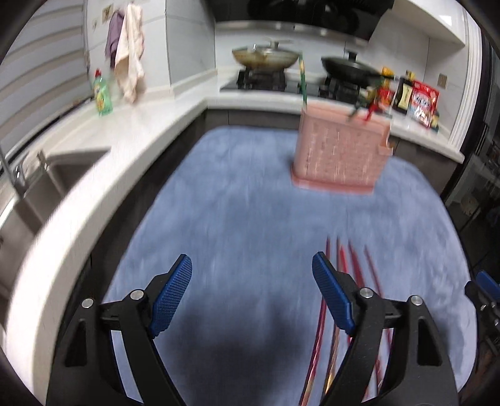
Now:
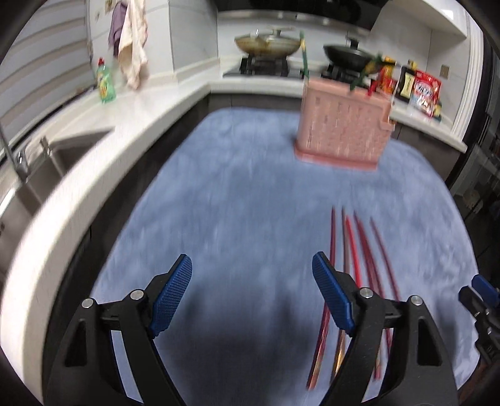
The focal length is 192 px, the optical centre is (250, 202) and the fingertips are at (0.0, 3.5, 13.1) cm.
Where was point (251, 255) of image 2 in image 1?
[247, 289]
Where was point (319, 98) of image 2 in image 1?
[317, 125]
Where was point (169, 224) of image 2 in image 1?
[168, 256]
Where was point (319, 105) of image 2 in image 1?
[317, 132]
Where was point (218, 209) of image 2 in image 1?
[216, 242]
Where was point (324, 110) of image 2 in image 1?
[322, 137]
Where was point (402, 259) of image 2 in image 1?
[395, 285]
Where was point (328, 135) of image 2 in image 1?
[326, 161]
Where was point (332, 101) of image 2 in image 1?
[330, 128]
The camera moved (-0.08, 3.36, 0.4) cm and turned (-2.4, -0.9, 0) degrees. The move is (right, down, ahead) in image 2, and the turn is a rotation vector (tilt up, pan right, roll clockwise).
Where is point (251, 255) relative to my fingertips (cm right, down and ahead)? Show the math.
In image 1: (247, 289)
Lens distortion: too large to triangulate
Depth by eye: about 21.5 cm
Right of the camera: about 0.1 cm
Down from the camera: about 6.1 cm
Offset = (right, down, depth) - fingertips = (0.1, 6.1, 21.5) - (0.0, 3.5, 13.1) = (0.1, 2.6, 8.4) cm
Is that point where the fingertips would close? no
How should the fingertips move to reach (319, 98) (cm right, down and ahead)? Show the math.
In image 1: (317, 125)
Lens distortion: too large to triangulate
Depth by eye: about 25.7 cm
Right of the camera: about 10.8 cm
Down from the camera: about -16.3 cm
Offset = (right, down, depth) - fingertips = (10.8, -16.3, 25.7) - (0.0, 3.5, 13.1) = (10.8, -19.8, 12.6) cm
Is that point where the fingertips would close? no
